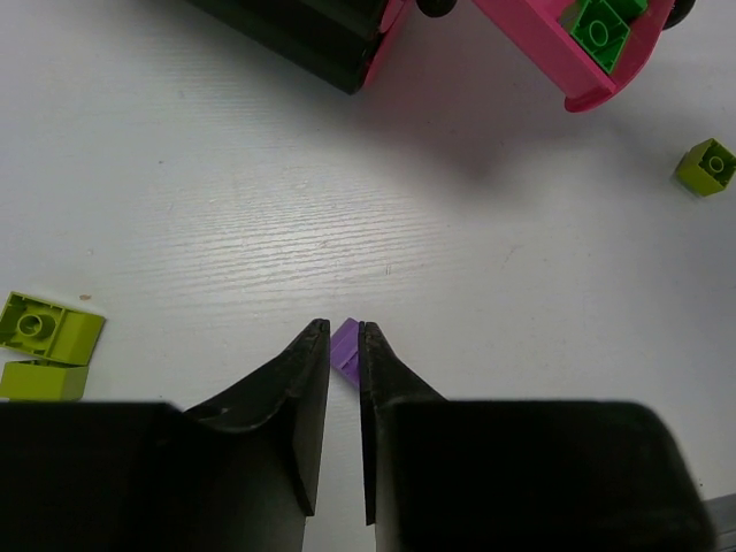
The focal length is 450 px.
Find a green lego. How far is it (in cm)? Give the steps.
Position in the image: (47, 330)
Edges: (41, 358), (56, 305)
Apparent span = sqrt((56 - 41)^2 + (358 - 305)^2) = 55 px
Actual span: about 3.2 cm
Depth = focal length * actual span / apparent span = 450 * 3.2 / 55 = 26.2 cm
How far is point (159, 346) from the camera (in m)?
0.290
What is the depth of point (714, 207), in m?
0.379
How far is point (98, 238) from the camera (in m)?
0.293
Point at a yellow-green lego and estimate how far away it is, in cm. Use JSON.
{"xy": [29, 380], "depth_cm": 24.8}
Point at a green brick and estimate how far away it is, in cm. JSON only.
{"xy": [591, 22], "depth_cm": 23.2}
